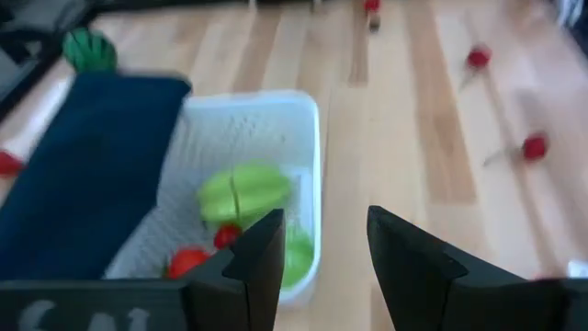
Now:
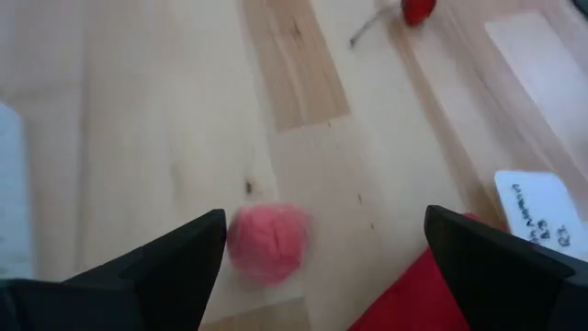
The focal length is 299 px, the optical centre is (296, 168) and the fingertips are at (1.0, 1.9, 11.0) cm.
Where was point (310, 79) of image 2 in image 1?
[455, 179]
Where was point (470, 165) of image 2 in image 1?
[552, 252]
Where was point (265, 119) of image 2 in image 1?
[425, 194]
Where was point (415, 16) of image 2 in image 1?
[531, 154]
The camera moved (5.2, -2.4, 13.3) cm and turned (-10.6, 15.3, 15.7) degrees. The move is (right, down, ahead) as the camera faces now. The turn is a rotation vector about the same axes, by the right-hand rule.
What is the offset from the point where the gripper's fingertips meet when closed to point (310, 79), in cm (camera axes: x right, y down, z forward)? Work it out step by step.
Match in image 1: (455, 179)
Lens distortion: small
Without the rotation = (455, 179) rotated by (10.6, -15.3, -15.7) degrees = (356, 95)
Shift in x = 356 - 310 = 46 px
Pixels from centre = 356 - 296 = 60 px
Depth = (focal length * move right - pixels from centre * move ahead) / shift = (299 * 5.2 - 60 * 13.3) / 46 = (1554.8 - 798) / 46 = 756.8 / 46 = 16.5 cm
Right of the camera = (x - centre x) * depth / focal length = (310 - 296) * 16.5 / 299 = 0.8 cm
Down from the camera = (y - centre y) * depth / focal length = (79 - 168) * 16.5 / 299 = -4.9 cm
Offset = (right, down, depth) - fingertips = (0.8, -4.9, 16.5) - (1.0, 1.9, 11.0) = (-0.2, -6.8, 5.5) cm
Would the fingertips close on that exact spot? no
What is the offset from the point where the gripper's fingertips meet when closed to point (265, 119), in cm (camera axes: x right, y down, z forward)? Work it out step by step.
Match in image 1: (425, 194)
Lens distortion: small
Without the rotation = (425, 194) rotated by (10.6, -15.3, -15.7) degrees = (334, 116)
Shift in x = 334 - 265 = 69 px
Pixels from centre = 334 - 296 = 38 px
Depth = (focal length * move right - pixels from centre * move ahead) / shift = (299 * 5.2 - 38 * 13.3) / 69 = (1554.8 - 505.4) / 69 = 1049.4 / 69 = 15.2 cm
Right of the camera = (x - centre x) * depth / focal length = (265 - 296) * 15.2 / 299 = -1.6 cm
Down from the camera = (y - centre y) * depth / focal length = (119 - 168) * 15.2 / 299 = -2.5 cm
Offset = (right, down, depth) - fingertips = (-1.6, -2.5, 15.2) - (1.0, 1.9, 11.0) = (-2.6, -4.4, 4.2) cm
Would the fingertips close on that exact spot? no
